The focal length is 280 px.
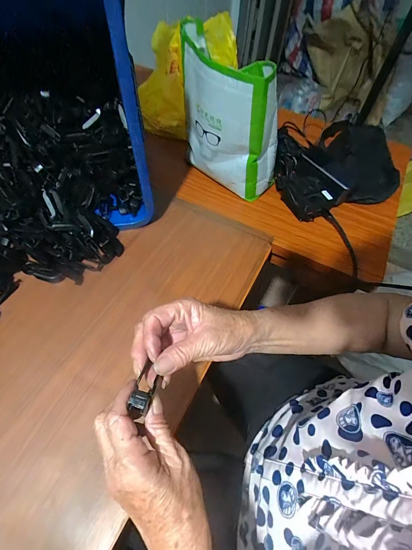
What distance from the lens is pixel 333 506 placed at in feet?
0.794

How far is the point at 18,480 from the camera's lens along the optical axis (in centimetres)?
33.4

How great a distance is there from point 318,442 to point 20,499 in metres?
0.339

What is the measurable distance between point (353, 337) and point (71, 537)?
386 mm

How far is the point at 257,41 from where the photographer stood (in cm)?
131.8

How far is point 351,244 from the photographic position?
0.570m

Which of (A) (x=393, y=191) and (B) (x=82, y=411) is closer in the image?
(B) (x=82, y=411)

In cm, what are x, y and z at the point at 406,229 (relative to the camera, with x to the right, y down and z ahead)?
(113.8, -25.6, 161.3)

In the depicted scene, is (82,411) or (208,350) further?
(82,411)

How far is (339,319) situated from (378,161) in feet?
1.855

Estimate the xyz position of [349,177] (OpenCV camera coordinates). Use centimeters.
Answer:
(31.2, -21.3, 61.8)

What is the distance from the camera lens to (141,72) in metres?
0.891

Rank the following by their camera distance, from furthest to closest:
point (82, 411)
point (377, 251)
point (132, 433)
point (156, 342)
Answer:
point (377, 251) → point (82, 411) → point (156, 342) → point (132, 433)

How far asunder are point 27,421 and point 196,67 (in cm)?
57.6

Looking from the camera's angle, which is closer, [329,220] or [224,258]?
[224,258]

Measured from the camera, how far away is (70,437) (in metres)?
0.360

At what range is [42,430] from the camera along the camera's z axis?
14.36 inches

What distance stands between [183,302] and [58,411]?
0.824ft

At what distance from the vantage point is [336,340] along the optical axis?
34.2 centimetres

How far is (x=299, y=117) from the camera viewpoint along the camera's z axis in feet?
2.822

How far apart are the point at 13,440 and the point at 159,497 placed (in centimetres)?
26.0

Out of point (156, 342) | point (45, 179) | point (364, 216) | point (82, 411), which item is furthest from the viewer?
point (364, 216)

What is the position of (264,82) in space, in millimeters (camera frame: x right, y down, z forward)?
(80, -263, 390)
